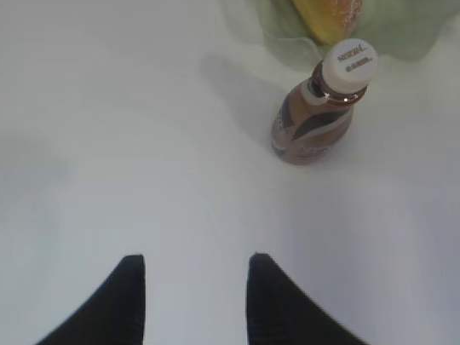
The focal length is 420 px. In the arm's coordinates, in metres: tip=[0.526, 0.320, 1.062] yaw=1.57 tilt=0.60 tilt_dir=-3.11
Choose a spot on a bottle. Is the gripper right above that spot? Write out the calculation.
Bottle: pixel (313, 120)
Going straight down, the gripper lands at: (197, 276)
Error right in the image ≈ 0.088 m
Error up in the image ≈ 0.117 m
Image right, in the arm's axes = (cos(yaw), sin(yaw)) = (cos(1.57), sin(1.57)) = (0.001, 1.000)
Image up, in the arm's axes = (-sin(yaw), cos(yaw)) = (-1.000, 0.001)
Move = error right * image right + error up * image up = 0.088 * (0.001, 1.000) + 0.117 * (-1.000, 0.001) = (-0.117, 0.088) m
New position = tip + move = (0.526, 0.320) + (-0.117, 0.088) = (0.409, 0.408) m
Length of the move = sqrt((-0.117)^2 + 0.088^2) = 0.146 m
Lined up (within 0.02 m)? 0.146 >= 0.02, so no
